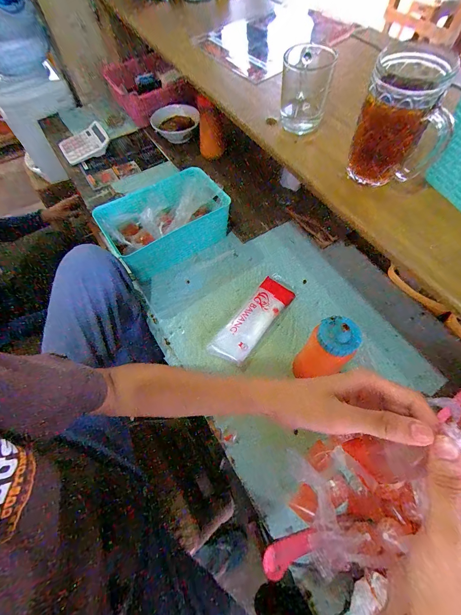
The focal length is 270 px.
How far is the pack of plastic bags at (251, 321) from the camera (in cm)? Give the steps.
Edge pixels: (281, 283), (222, 357)
Physical size ≈ 20.5 cm
Size in the image = √((281 − 222)² + (357 − 283)²) = 95 px
Depth = focal length × physical size ÷ size in the image = 270 × 20.5 ÷ 95 = 58.3 cm
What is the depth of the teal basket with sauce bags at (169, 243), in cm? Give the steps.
Edge pixels: (111, 251), (225, 193)
Physical size ≈ 30.8 cm
Size in the image = √((225 − 111)² + (251 − 193)²) = 128 px
Depth = focal length × physical size ÷ size in the image = 270 × 30.8 ÷ 128 = 65.0 cm
